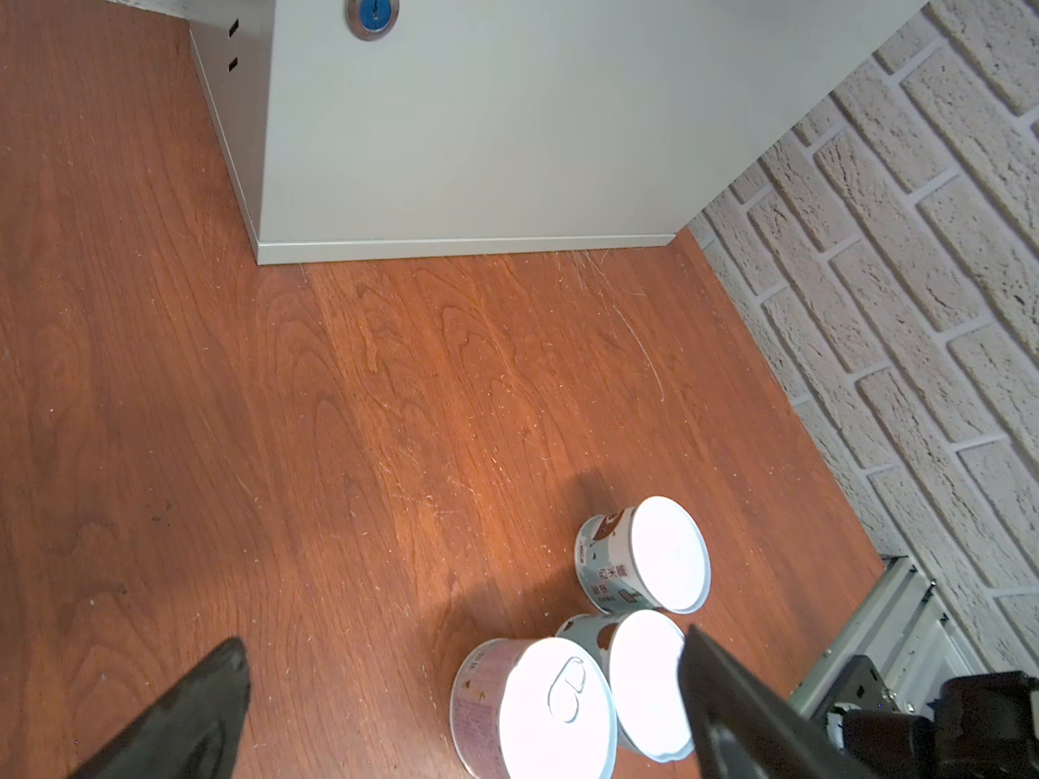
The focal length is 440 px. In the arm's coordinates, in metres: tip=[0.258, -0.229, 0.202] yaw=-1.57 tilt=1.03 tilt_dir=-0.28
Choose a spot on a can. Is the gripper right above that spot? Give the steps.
Can: at (531, 693)
Where the gripper would land: (321, 663)
Gap right in the picture ~ 0.101 m
Gap up in the picture ~ -0.015 m
Picture right, in the arm's axes = (cos(yaw), sin(yaw)) = (cos(-1.57), sin(-1.57)) = (0.001, -1.000)
Picture up, in the arm's axes = (-sin(yaw), cos(yaw)) = (1.000, 0.001)
Move = gap right * picture right + gap up * picture up = 0.101 * (0.001, -1.000) + (-0.015) * (1.000, 0.001) = (-0.015, -0.101) m
New position = tip + move = (0.258, -0.229) + (-0.015, -0.101) = (0.243, -0.330) m
Length of the move = sqrt((-0.015)**2 + (-0.101)**2) = 0.102 m
Lined up (within 0.02 m)? 0.102 >= 0.02, so no
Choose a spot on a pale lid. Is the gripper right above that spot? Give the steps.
Pale lid: at (648, 642)
Where the gripper would land: (321, 663)
Gap right in the picture ~ 0.188 m
Gap up in the picture ~ 0.008 m
Picture right, in the arm's axes = (cos(yaw), sin(yaw)) = (cos(-1.57), sin(-1.57)) = (0.001, -1.000)
Picture up, in the arm's axes = (-sin(yaw), cos(yaw)) = (1.000, 0.001)
Move = gap right * picture right + gap up * picture up = 0.188 * (0.001, -1.000) + 0.008 * (1.000, 0.001) = (0.008, -0.188) m
New position = tip + move = (0.258, -0.229) + (0.008, -0.188) = (0.266, -0.417) m
Length of the move = sqrt(0.008**2 + (-0.188)**2) = 0.188 m
Lined up (within 0.02 m)? 0.188 >= 0.02, so no
